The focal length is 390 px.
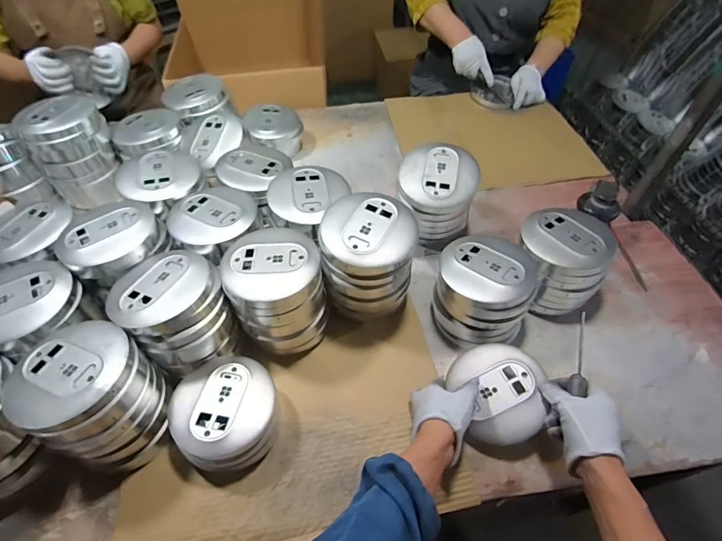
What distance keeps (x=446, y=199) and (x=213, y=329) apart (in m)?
0.415

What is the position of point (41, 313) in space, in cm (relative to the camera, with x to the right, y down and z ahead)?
(-41.7, 5.6, 49.5)

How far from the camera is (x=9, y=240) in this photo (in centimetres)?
56.7

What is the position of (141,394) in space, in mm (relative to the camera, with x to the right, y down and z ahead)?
(-271, 153, 466)

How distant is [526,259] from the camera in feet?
1.887

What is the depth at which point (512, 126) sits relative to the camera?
3.495 ft

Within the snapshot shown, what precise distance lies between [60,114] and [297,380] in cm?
64.3

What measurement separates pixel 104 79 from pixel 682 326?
1.355 m

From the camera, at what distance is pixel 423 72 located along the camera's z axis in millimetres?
1334

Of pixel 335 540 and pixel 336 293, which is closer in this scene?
pixel 335 540

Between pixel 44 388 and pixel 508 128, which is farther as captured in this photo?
pixel 508 128

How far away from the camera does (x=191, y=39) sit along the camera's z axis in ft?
4.440

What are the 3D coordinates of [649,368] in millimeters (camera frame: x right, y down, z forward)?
(435, 149, 600)

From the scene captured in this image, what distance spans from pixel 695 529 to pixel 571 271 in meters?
1.193

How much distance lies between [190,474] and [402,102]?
1.009 metres

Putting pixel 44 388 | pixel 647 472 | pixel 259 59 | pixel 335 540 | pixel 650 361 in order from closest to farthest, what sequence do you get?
pixel 335 540, pixel 44 388, pixel 647 472, pixel 650 361, pixel 259 59

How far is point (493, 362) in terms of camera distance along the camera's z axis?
55.5cm

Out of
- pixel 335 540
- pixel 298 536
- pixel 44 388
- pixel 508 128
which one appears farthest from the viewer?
pixel 508 128

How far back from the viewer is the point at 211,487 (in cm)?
49.1

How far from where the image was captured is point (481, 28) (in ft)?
3.825

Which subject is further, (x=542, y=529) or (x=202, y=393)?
(x=542, y=529)

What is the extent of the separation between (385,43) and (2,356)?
2.472 meters

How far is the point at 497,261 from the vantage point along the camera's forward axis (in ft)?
1.893
